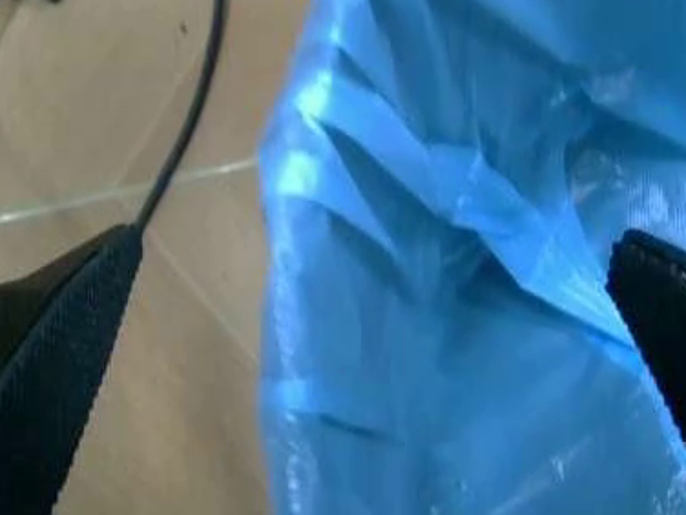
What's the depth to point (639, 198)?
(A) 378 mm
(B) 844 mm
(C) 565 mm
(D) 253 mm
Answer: (D) 253 mm
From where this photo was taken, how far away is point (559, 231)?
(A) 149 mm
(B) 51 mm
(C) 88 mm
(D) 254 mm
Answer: (D) 254 mm
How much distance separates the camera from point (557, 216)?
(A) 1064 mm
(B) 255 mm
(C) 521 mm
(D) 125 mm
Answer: (B) 255 mm
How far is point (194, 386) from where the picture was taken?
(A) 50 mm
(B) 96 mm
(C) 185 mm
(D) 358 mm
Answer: (D) 358 mm
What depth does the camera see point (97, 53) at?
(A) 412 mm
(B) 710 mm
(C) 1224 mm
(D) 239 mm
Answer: (A) 412 mm
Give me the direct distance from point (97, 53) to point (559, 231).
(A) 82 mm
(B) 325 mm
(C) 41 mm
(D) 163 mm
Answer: (B) 325 mm
